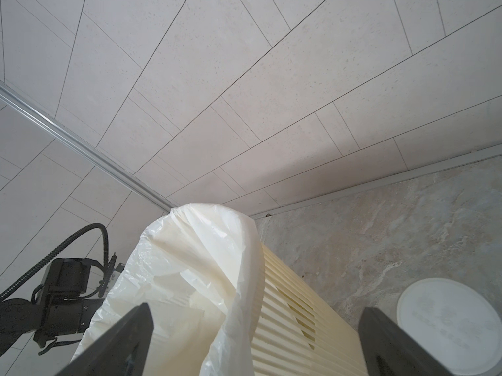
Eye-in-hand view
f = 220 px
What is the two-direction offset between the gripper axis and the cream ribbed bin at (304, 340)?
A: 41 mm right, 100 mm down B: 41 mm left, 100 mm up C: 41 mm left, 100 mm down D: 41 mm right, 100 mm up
A
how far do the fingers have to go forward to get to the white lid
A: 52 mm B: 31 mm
A
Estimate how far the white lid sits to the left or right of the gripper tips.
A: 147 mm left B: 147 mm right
B
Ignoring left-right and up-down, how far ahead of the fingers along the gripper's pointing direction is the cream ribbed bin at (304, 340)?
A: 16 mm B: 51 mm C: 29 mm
B
